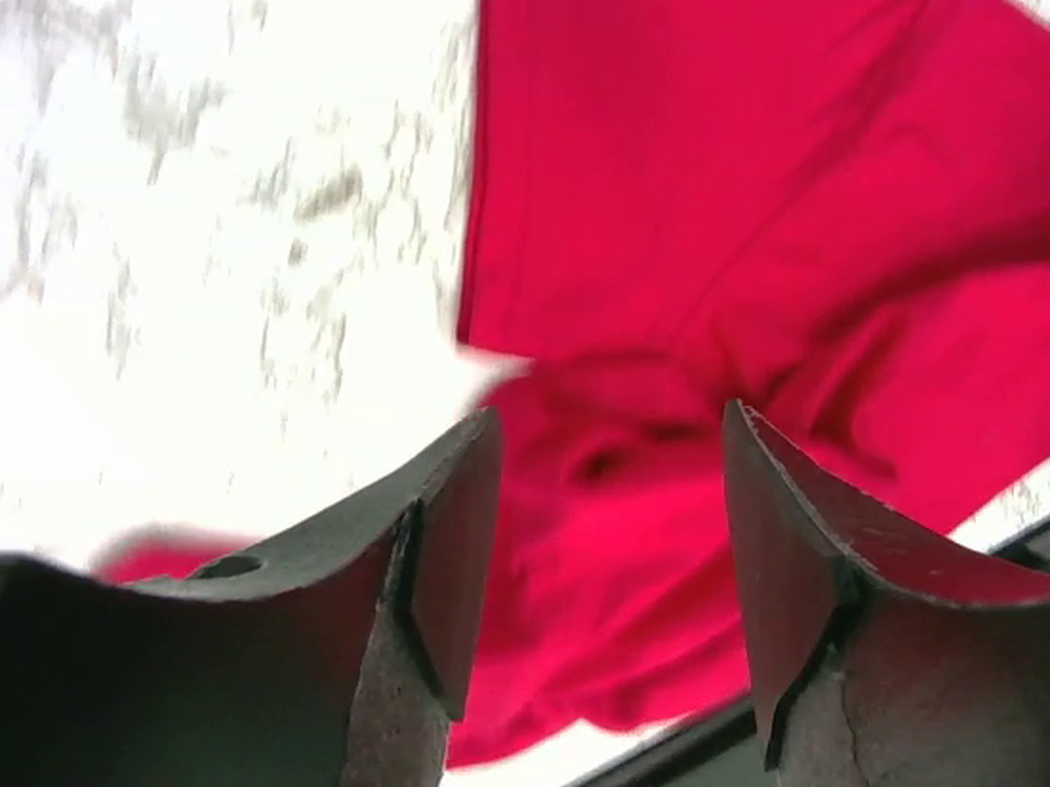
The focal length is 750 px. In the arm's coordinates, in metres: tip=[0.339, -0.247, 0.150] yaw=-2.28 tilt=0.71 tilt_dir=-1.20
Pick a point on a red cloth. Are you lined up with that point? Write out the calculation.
Red cloth: pixel (803, 178)
Going straight down, the gripper lands at: (475, 298)
Error right in the image ≈ 0.136 m
Error up in the image ≈ 0.038 m
Image right, in the arm's axes = (cos(yaw), sin(yaw)) = (cos(-2.28), sin(-2.28)) = (-0.651, -0.759)
Image up, in the arm's axes = (-sin(yaw), cos(yaw)) = (0.759, -0.651)
Move = error right · image right + error up · image up = 0.136 · (-0.651, -0.759) + 0.038 · (0.759, -0.651) = (-0.060, -0.128) m
Target = tip + move = (0.339, -0.247) + (-0.060, -0.128) = (0.279, -0.375) m
Length of the move = √((-0.060)² + (-0.128)²) = 0.141 m
Lined up (within 0.02 m)? 0.141 ≥ 0.02, so no
